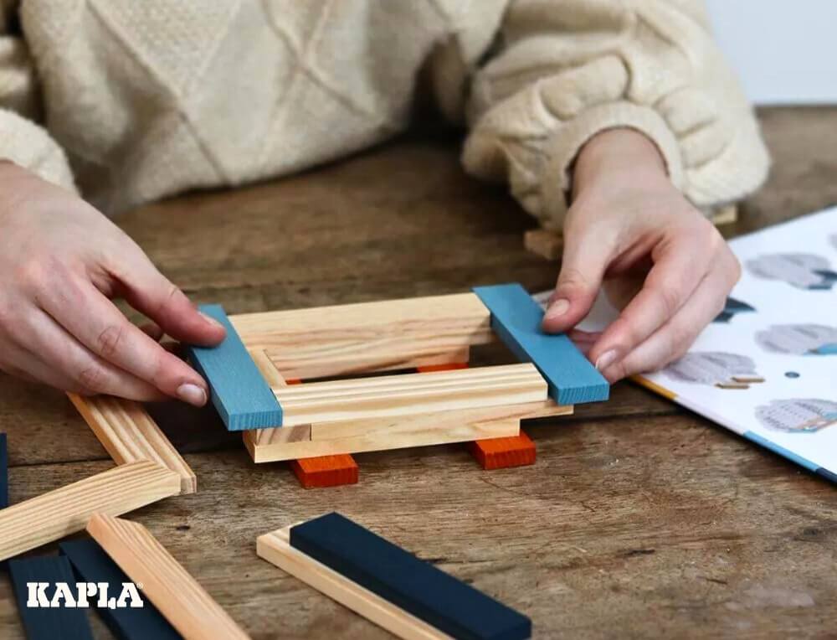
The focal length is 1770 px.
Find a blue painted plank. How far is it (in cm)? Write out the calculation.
Pixel: (542, 345)
Endpoints: (484, 286), (596, 400)
Span in the image = √((596 - 484)² + (400 - 286)²) = 160 px
True span ≈ 6.9 cm
Distance = focal length · true span / span in the image = 1770 · 6.9 / 160 = 76.3 cm
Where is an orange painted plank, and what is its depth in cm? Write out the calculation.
Pixel: (503, 451)
Endpoints: (471, 453), (534, 450)
Span in the image = √((534 - 471)² + (453 - 450)²) = 63 px
True span ≈ 2.5 cm
Distance = focal length · true span / span in the image = 1770 · 2.5 / 63 = 70.2 cm
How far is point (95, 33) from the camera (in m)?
0.95
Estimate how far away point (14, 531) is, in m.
0.65
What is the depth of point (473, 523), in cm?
67.7
